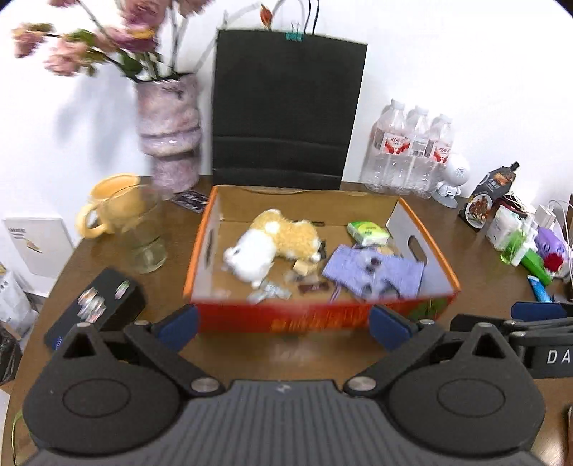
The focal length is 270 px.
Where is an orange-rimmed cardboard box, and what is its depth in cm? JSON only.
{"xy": [201, 247], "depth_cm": 31.6}
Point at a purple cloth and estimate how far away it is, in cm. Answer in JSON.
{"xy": [376, 272], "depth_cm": 37.7}
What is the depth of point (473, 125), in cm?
53.1
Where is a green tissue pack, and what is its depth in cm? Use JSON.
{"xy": [369, 233], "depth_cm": 42.4}
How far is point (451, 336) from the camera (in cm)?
8.0
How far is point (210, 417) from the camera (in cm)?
4.7
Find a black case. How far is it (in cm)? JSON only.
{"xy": [97, 308], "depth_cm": 25.1}
